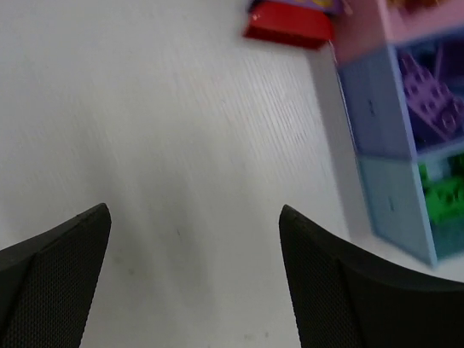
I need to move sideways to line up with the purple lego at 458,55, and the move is 18.4 cm right.
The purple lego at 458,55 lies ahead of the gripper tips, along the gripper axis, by 13.4 cm.
